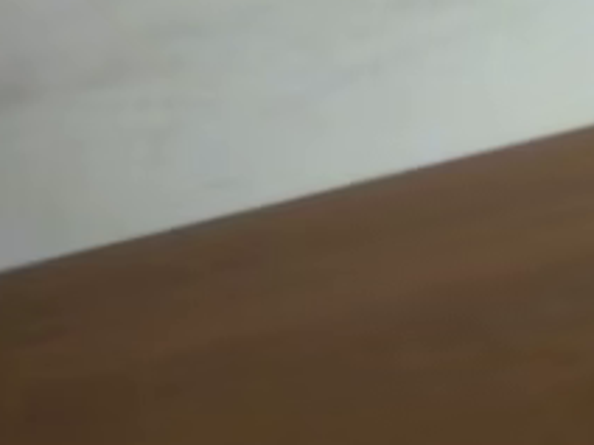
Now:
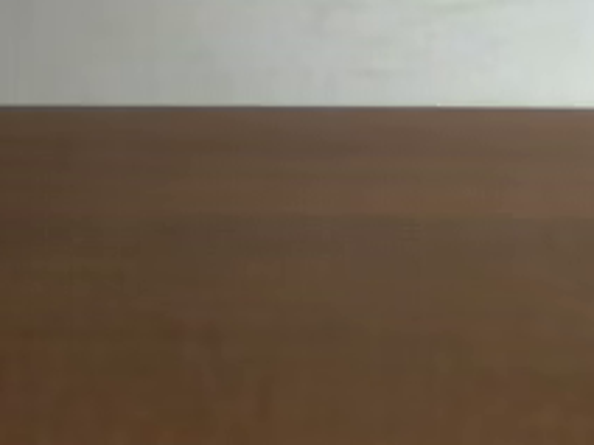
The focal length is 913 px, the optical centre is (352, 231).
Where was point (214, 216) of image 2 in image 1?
[95, 375]
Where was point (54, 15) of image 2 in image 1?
out of view
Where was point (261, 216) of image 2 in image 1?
[141, 363]
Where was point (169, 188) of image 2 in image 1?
[47, 355]
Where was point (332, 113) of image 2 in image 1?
[194, 230]
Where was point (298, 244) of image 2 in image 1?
[180, 385]
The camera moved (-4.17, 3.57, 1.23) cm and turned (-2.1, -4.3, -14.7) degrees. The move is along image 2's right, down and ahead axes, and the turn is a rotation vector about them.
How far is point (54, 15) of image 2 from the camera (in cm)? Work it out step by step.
Match in image 1: out of view, so can't triangulate
Depth by eye ≈ 62.0 cm
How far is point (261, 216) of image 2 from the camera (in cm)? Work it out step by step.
Match in image 1: (141, 363)
Lens distortion: small
Without the rotation = (141, 363) rotated by (2.1, 4.3, 14.7) degrees = (190, 280)
Parallax in x = 190 - 261 = -71 px
Pixels from centre = 190 - 352 = -162 px
Depth = (focal length × move right - pixels from centre × move ahead) / parallax = (913 × (-4.17) - (-162) × 1.23) / (-71) = (-3807.21 - (-199.26)) / (-71) = -3607.95 / (-71) = 50.8 cm
